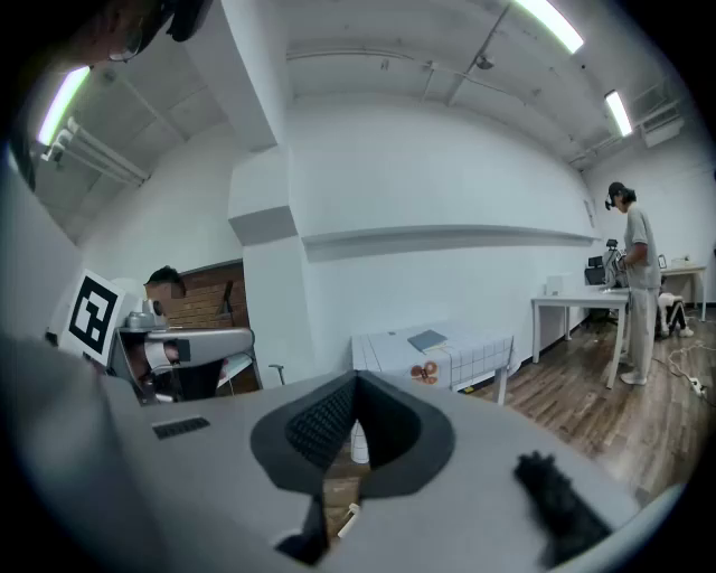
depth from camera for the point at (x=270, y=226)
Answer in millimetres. 928 millimetres.
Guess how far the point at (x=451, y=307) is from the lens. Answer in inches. 49.5 inches.
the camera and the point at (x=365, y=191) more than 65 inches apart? No.
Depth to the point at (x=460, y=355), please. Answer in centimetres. 62.7 centimetres.
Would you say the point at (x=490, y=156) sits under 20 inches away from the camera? No.
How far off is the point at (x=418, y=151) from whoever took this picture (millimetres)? 1127 millimetres.
